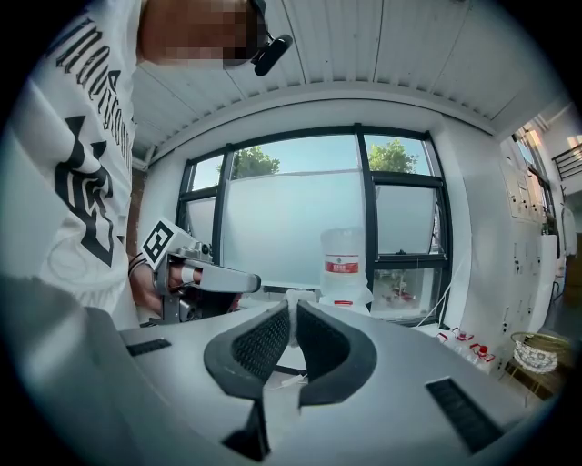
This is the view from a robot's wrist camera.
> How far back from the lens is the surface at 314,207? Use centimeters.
Approx. 141.5 cm
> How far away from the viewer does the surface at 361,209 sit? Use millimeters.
Approx. 1297 mm
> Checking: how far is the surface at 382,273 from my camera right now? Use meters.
Approx. 1.528 m
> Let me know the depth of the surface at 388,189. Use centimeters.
Approx. 124.2 cm
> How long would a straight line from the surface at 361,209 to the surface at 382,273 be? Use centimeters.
Approx. 89.1 cm
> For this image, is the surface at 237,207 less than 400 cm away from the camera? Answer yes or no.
Yes
